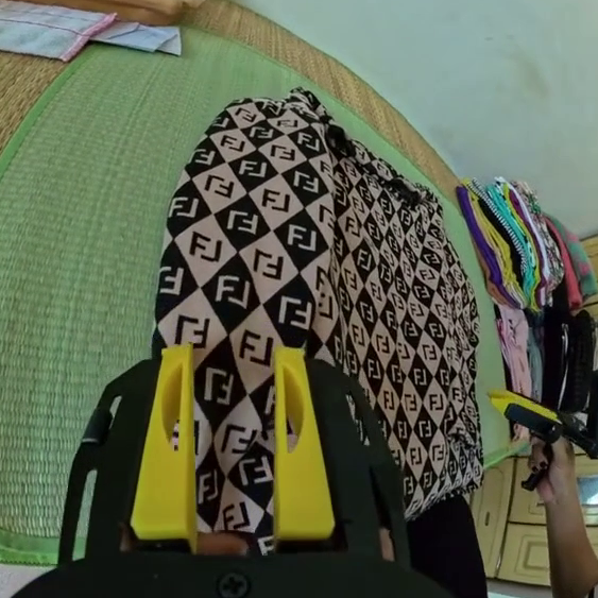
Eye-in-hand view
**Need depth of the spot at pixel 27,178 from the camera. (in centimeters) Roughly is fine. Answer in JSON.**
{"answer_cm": 18}

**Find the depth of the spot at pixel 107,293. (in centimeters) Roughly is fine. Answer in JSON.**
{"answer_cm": 20}

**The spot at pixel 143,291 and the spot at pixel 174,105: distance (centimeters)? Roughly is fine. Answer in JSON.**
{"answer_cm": 25}

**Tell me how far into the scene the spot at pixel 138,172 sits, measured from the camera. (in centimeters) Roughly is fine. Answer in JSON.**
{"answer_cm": 25}

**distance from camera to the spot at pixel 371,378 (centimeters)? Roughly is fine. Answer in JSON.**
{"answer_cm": 36}

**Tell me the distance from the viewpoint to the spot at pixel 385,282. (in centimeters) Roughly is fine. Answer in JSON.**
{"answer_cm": 44}

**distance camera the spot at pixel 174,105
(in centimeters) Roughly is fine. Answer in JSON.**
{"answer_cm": 31}

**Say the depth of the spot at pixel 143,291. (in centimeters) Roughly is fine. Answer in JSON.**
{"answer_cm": 22}

